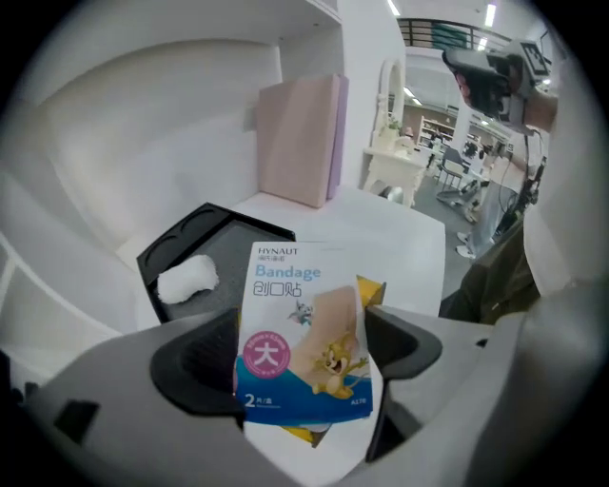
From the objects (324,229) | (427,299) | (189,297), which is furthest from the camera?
(324,229)

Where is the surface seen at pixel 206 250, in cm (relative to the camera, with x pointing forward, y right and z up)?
(21.6, -16.7, -1.6)

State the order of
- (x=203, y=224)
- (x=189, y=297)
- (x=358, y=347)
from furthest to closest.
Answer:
(x=203, y=224) > (x=189, y=297) > (x=358, y=347)

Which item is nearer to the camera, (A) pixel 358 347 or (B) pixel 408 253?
(A) pixel 358 347

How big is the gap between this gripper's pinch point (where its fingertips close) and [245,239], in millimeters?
170

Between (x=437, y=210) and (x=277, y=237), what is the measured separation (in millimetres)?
2674

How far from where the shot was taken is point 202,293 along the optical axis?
0.524 feet

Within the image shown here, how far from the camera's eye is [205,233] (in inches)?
9.05

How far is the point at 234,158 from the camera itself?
15.46 inches

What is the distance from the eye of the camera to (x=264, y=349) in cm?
7.6

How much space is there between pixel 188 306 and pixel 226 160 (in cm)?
42.3

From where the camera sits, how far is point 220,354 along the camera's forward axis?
0.201ft

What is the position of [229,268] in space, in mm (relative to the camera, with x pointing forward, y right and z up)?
(189, -106, -39)

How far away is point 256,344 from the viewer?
0.254 ft

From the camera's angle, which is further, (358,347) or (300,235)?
(300,235)

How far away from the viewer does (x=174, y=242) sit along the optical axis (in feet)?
0.708

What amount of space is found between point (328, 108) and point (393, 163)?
0.952 metres

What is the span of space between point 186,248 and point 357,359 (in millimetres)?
277

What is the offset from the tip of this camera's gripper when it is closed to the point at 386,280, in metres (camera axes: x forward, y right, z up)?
(0.117, 0.136, -0.014)

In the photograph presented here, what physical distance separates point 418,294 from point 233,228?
35.1 cm

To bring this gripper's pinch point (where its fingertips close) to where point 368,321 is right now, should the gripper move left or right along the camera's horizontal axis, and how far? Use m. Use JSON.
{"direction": "right", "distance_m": 0.034}

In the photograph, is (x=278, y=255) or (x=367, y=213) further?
(x=367, y=213)

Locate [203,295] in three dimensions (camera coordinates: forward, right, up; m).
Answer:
(0.159, -0.132, -0.071)

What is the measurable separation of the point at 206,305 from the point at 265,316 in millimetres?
118

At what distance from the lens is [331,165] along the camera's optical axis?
351mm

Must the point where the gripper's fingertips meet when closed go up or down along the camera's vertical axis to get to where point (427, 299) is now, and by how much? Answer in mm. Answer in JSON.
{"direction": "down", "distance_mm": 45}

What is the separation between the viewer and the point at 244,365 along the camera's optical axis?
69mm
